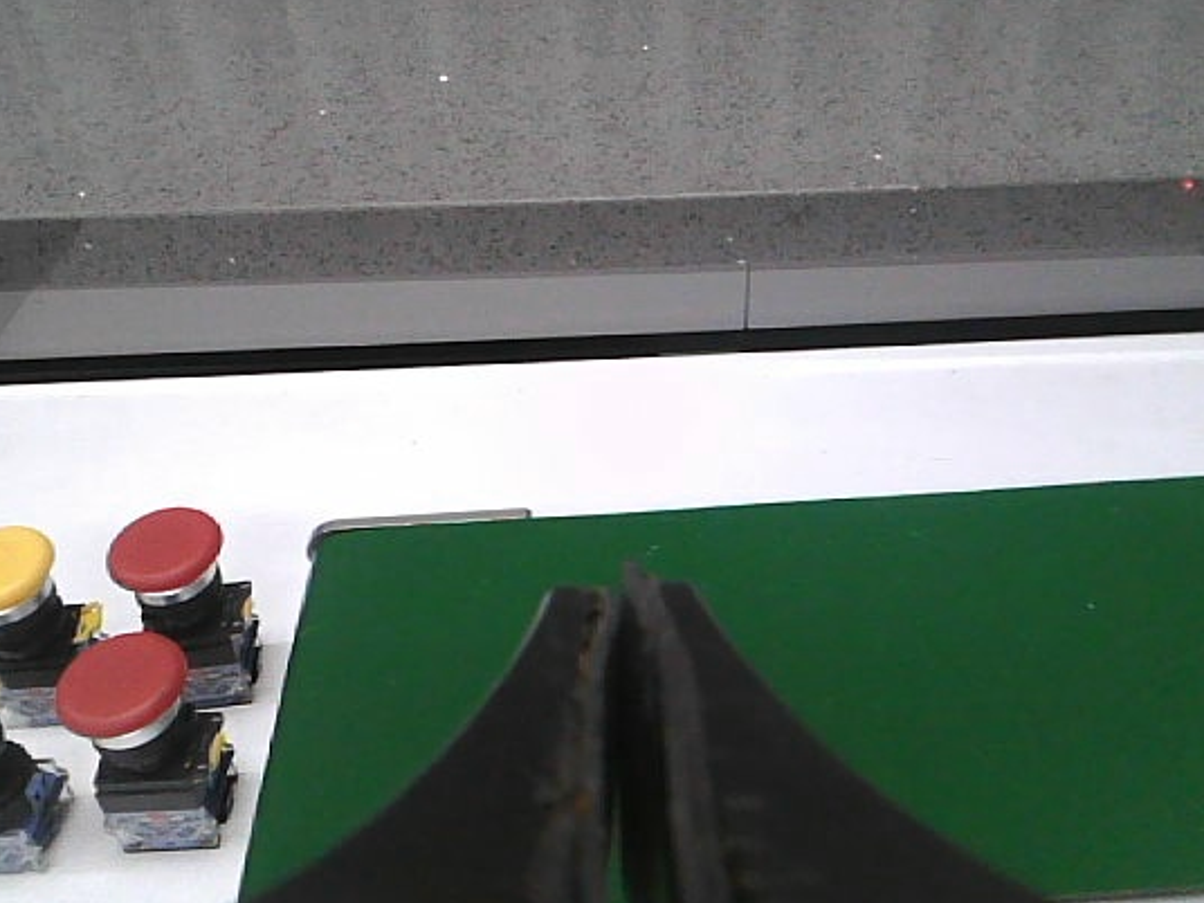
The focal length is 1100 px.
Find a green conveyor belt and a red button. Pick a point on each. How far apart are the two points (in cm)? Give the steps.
Green conveyor belt: pixel (1077, 672), depth ≈ 34.0 cm
Red button: pixel (165, 549), depth ≈ 38.3 cm
Difference in the image plane ≈ 29.9 cm
Depth difference = 38.3 − 34.0 = 4.3 cm
Distance = √(difference in the image plane² + depth difference²) = √(29.9² + 4.3²) = 30.2 cm
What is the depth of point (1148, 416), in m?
0.536
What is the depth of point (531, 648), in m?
0.102
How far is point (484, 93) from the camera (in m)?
0.626
